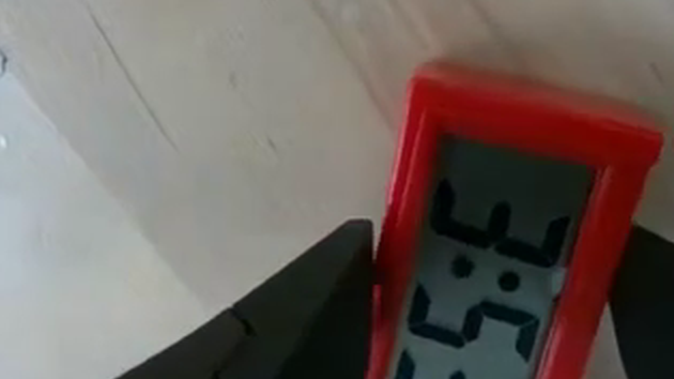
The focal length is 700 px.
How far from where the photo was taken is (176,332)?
139 millimetres

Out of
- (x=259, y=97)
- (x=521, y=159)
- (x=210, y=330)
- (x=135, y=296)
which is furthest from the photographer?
(x=135, y=296)

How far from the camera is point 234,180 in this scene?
0.407ft

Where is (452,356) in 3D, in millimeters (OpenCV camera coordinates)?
(18, 26, 108)

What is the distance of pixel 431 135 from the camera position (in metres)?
0.095

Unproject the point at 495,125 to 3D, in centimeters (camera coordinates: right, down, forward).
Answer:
(2.2, -0.9, 9.2)

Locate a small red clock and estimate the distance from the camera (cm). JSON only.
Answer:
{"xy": [510, 279], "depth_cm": 10.2}

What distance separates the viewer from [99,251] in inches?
5.35

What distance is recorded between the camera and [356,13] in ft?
0.356

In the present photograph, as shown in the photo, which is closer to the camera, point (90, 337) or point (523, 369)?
point (523, 369)

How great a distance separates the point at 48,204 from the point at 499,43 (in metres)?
0.086

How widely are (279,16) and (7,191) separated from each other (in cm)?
6.2

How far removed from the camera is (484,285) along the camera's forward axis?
0.338ft

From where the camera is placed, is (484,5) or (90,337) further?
(90,337)

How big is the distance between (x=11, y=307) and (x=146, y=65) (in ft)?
0.193

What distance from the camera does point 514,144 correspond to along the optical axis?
0.093 meters

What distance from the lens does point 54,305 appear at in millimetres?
143
